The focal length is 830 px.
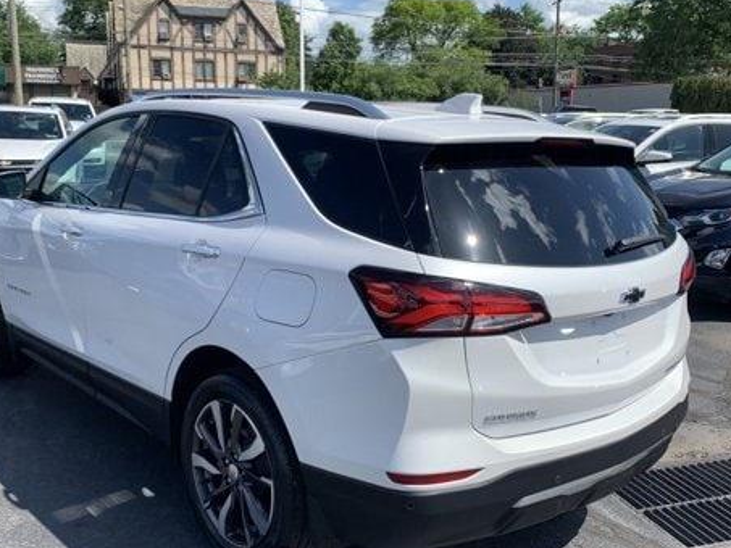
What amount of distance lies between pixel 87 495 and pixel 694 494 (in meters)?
2.88

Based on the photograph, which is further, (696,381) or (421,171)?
(696,381)

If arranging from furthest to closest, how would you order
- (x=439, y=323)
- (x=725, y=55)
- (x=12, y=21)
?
(x=725, y=55)
(x=12, y=21)
(x=439, y=323)

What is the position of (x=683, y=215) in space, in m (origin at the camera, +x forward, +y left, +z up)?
(7.27, -2.77, 0.51)

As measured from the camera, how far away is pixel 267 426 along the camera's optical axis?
2.84 m

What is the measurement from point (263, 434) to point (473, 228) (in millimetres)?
1022

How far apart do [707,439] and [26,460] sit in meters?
3.68

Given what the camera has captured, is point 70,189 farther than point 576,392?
Yes

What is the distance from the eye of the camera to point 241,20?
239ft

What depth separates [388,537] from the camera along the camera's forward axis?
2.59 metres

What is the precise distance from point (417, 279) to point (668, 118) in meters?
11.8

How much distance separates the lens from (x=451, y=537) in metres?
2.62

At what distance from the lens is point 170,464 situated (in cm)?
407

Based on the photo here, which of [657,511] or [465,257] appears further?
[657,511]

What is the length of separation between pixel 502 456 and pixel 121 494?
1.99 metres

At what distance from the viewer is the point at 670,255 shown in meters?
3.25

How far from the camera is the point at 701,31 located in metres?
45.2

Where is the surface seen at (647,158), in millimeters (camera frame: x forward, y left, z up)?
(5839, -1971, 804)

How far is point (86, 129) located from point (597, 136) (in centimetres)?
263

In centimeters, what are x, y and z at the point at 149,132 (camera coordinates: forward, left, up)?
(384, 100, 65)

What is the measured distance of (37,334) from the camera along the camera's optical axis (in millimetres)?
4501

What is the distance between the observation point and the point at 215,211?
3.24 meters

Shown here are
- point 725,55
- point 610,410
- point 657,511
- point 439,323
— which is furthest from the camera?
point 725,55
